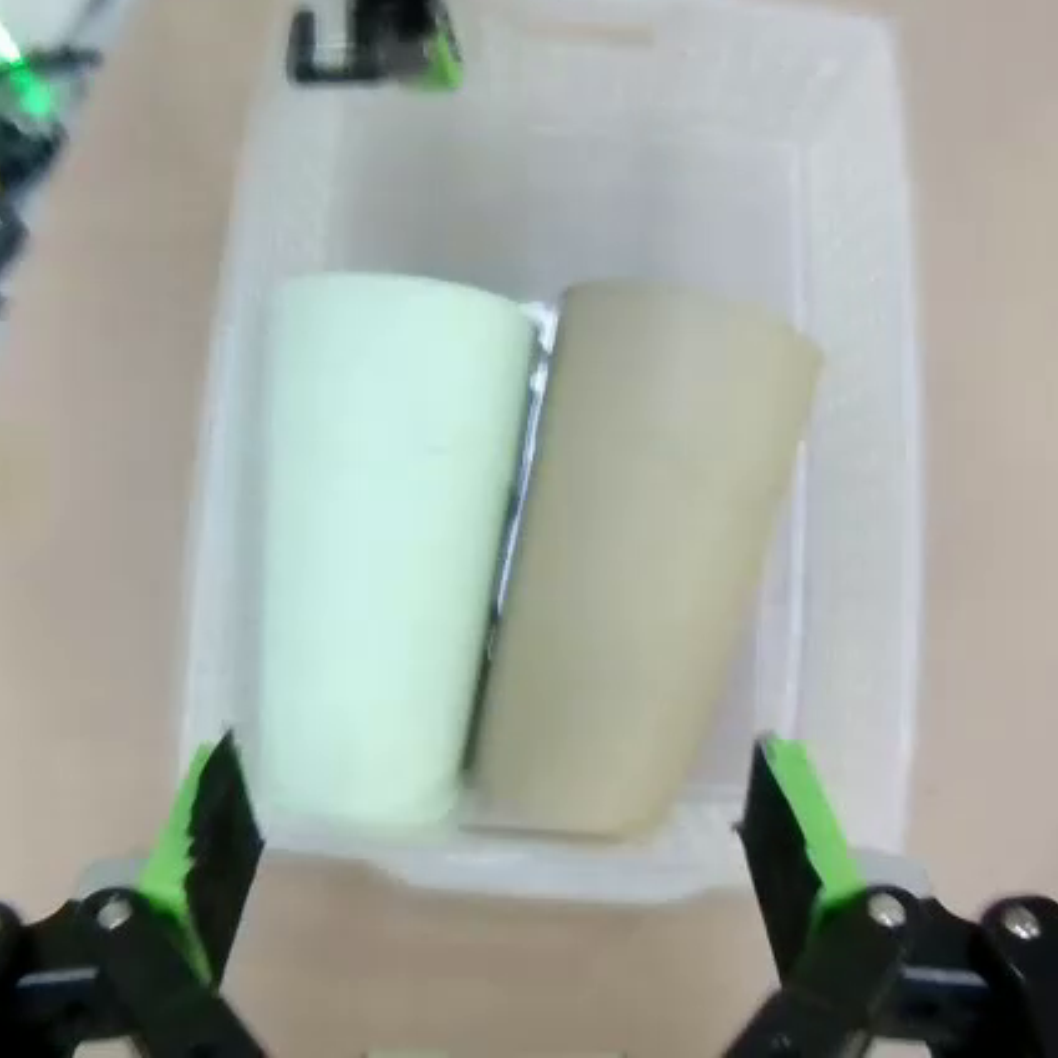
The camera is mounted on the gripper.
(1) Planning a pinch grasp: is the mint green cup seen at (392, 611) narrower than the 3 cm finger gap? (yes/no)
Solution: no
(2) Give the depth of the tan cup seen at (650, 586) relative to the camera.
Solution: The camera is 23.8 cm from the tan cup seen at (650, 586).
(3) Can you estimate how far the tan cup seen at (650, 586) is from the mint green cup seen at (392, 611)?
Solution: Best guess: 7.0 cm.
